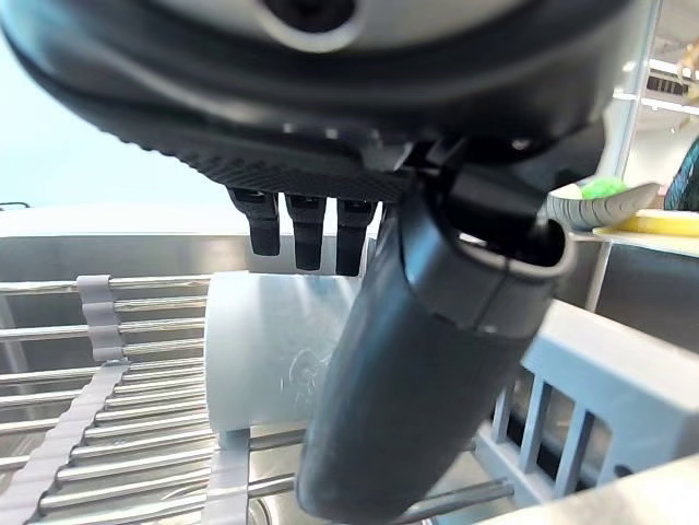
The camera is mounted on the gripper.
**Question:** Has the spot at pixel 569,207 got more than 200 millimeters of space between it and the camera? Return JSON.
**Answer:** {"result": true}

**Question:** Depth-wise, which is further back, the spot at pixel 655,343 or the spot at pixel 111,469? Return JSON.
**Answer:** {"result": "spot at pixel 111,469"}

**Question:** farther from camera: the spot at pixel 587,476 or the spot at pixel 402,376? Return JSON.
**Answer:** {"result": "spot at pixel 587,476"}

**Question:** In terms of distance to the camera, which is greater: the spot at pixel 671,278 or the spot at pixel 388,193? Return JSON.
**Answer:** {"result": "spot at pixel 671,278"}

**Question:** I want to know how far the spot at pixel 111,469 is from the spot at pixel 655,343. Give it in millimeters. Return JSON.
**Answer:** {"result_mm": 227}

